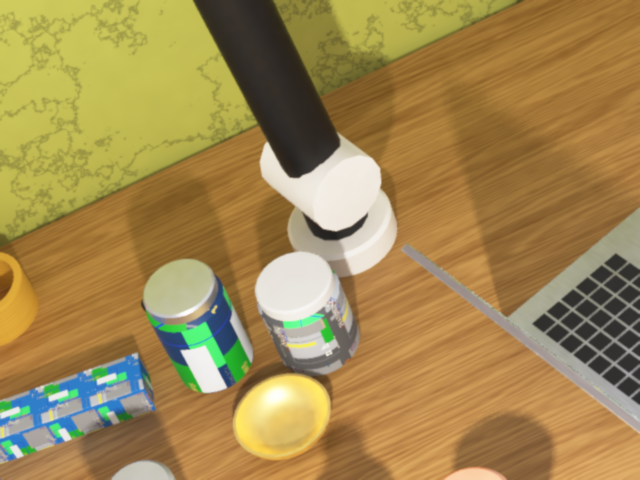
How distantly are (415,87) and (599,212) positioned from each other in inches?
11.52

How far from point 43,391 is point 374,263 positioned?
355 mm

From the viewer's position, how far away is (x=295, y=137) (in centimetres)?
171.5

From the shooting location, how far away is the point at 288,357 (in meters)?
1.751

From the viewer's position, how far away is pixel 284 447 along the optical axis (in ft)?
5.629

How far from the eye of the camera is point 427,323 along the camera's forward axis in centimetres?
177.3

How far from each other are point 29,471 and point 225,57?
46.3 centimetres

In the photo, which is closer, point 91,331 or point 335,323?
point 335,323

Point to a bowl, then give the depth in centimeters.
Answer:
(282,416), 174.1 centimeters

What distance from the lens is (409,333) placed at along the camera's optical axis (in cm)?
177.1

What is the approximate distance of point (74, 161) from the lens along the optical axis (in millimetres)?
1978

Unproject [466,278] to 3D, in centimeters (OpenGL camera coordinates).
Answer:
(14.5, -3.8, -179.7)

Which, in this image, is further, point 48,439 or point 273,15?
point 48,439

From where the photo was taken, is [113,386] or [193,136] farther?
[193,136]

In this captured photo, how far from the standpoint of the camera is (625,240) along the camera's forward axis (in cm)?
175.8

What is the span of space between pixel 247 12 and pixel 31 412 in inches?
18.52

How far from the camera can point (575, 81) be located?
1935 mm

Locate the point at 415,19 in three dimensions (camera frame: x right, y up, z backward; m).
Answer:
(0.106, 0.245, -2.015)
